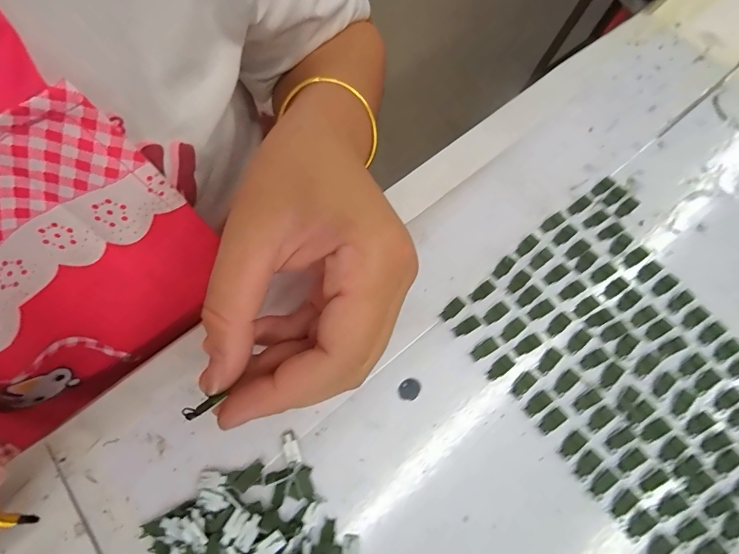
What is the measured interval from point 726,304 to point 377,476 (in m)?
0.20

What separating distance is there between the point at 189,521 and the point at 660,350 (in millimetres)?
239

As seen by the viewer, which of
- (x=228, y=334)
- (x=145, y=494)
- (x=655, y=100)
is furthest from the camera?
(x=655, y=100)

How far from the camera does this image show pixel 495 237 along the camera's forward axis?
0.22 meters

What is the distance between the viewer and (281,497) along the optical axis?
17.4 centimetres

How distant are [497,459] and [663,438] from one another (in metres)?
0.08

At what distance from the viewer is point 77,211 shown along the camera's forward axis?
0.16 meters

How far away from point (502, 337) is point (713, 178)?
164 millimetres

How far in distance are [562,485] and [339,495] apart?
103 mm

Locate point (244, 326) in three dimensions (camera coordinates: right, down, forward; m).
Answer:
(-0.044, 0.018, 0.134)

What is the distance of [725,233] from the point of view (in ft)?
0.71

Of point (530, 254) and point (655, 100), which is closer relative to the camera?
point (530, 254)

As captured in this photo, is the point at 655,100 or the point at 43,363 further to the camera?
the point at 655,100

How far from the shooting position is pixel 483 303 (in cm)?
20.3

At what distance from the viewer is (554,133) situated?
24.2cm

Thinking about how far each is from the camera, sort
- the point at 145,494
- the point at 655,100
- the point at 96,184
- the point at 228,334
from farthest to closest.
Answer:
the point at 655,100
the point at 145,494
the point at 96,184
the point at 228,334

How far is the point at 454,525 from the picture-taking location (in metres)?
0.17

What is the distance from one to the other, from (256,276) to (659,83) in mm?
288

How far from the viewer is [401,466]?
182 mm

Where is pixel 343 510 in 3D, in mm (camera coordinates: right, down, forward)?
(-12, 107, 175)

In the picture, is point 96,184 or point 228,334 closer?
point 228,334

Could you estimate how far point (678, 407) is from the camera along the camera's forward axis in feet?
0.61

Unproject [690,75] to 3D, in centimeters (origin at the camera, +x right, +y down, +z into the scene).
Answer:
(21.3, -13.4, 25.3)
